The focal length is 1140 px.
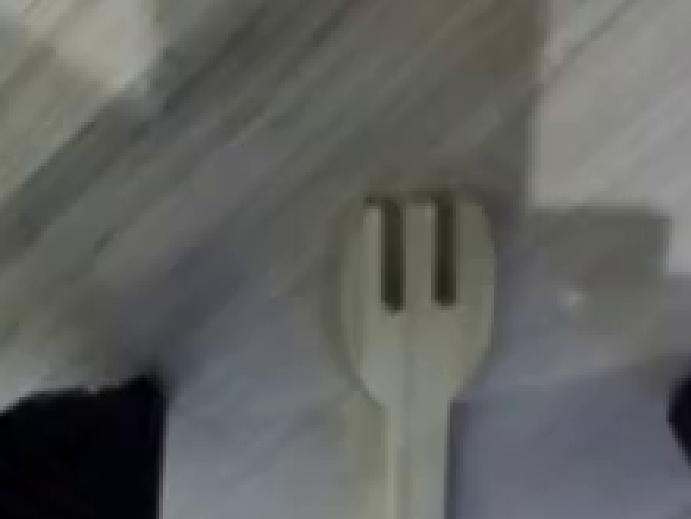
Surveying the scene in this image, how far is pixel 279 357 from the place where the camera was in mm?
203

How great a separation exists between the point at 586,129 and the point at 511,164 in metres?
0.01

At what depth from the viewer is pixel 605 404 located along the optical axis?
0.721ft

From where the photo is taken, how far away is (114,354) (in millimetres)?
197

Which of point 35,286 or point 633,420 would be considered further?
point 633,420

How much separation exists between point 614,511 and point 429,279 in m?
0.07

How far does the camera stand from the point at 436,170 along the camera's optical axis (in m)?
0.19

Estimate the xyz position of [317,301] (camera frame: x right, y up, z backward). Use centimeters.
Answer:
(-0.5, -0.7, -19.9)

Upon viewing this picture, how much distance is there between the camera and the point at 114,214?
18.5 cm

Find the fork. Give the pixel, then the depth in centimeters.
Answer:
(411, 386), 20.8 centimeters

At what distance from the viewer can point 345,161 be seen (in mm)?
188

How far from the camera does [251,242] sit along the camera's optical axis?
0.19 m

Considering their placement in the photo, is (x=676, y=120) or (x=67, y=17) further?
(x=676, y=120)

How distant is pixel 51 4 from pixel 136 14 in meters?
0.01

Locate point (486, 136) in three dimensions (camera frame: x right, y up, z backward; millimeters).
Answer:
(22, 20, -190)

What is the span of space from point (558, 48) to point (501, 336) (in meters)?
0.05

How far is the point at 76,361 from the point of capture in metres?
0.20

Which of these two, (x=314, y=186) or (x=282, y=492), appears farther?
(x=282, y=492)
